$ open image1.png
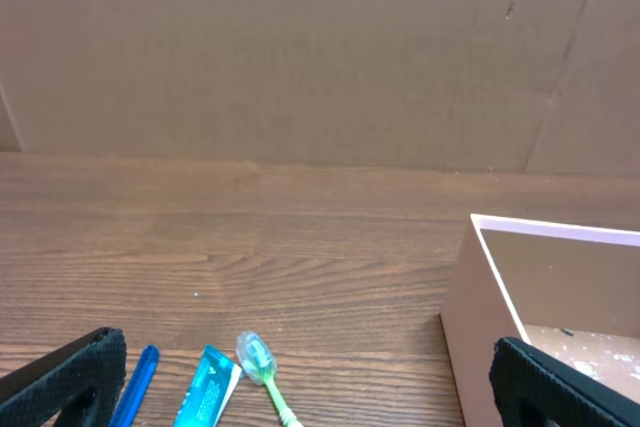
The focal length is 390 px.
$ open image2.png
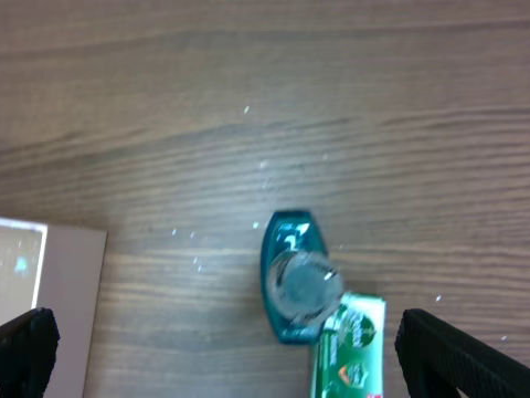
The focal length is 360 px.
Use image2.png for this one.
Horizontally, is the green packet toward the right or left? right
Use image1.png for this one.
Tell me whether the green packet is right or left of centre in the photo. left
